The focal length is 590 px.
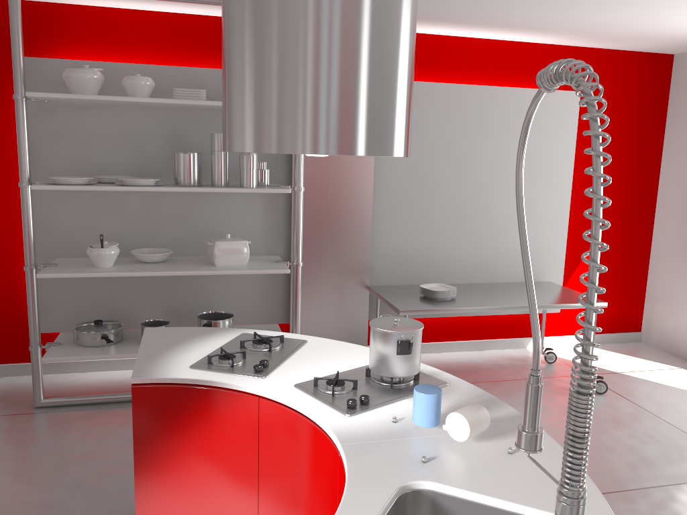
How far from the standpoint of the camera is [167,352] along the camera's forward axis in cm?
230

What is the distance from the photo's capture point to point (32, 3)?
3.95 meters

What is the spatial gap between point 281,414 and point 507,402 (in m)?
2.62

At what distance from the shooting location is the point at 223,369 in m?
2.13

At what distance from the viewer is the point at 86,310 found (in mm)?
4081

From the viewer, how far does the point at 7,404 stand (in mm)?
3839

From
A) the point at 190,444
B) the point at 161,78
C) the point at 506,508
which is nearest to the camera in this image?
the point at 506,508

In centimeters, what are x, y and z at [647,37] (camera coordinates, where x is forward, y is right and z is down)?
(451, 230, -167)

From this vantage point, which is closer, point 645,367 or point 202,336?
point 202,336

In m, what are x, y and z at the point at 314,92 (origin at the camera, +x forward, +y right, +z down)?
(1.72, -0.08, -0.48)

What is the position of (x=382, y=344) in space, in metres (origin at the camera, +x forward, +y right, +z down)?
(1.99, 0.13, 0.29)

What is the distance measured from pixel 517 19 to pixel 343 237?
6.30 feet

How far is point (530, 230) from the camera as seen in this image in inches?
189

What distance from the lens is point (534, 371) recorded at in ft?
3.10

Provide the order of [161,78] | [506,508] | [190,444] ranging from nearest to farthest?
[506,508] → [190,444] → [161,78]

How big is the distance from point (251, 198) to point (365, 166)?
0.85m

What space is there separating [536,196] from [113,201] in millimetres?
3189

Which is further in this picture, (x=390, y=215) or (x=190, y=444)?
(x=390, y=215)

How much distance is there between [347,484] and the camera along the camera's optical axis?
1416 mm

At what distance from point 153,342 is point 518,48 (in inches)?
151

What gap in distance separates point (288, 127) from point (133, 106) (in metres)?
2.48

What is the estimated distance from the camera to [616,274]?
5432 mm

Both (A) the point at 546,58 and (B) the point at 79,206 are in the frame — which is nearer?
(B) the point at 79,206
